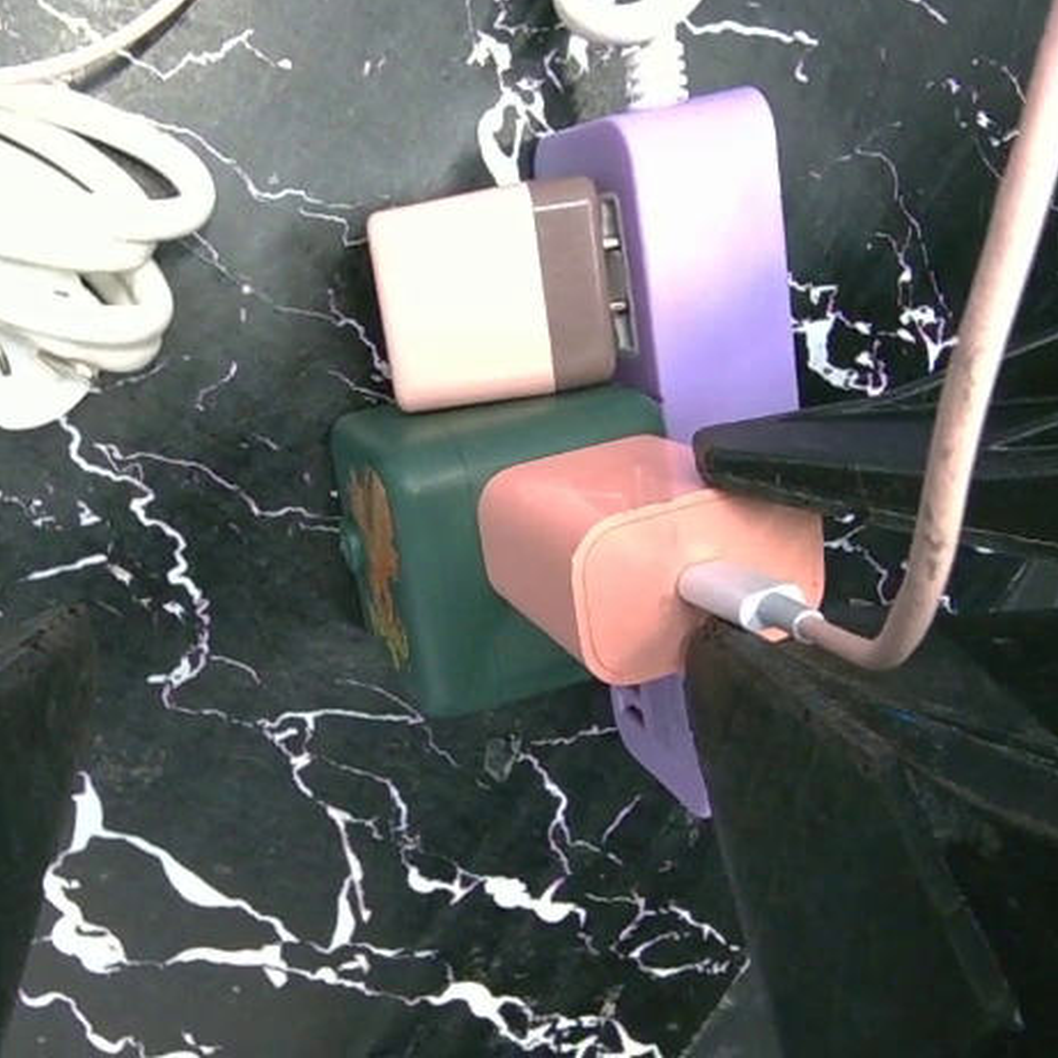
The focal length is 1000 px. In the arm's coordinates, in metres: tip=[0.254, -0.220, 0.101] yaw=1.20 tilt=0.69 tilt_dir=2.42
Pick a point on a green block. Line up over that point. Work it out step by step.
Green block: at (416, 462)
Where the gripper would land: (286, 507)
Error right in the picture ≈ 0.015 m
Error up in the picture ≈ 0.020 m
Picture right, in the arm's axes = (cos(yaw), sin(yaw)) = (cos(1.20), sin(1.20)) = (0.362, 0.932)
Picture up, in the arm's axes = (-sin(yaw), cos(yaw)) = (-0.932, 0.362)
Move = error right × picture right + error up × picture up = 0.015 × (0.362, 0.932) + 0.020 × (-0.932, 0.362) = (-0.013, 0.021) m
Target = tip + move = (0.254, -0.220) + (-0.013, 0.021) = (0.241, -0.199) m
Length of the move = √((-0.013)² + 0.021²) = 0.025 m
Lined up before the move (within 0.02 m)? 0.025 ≥ 0.02, so no
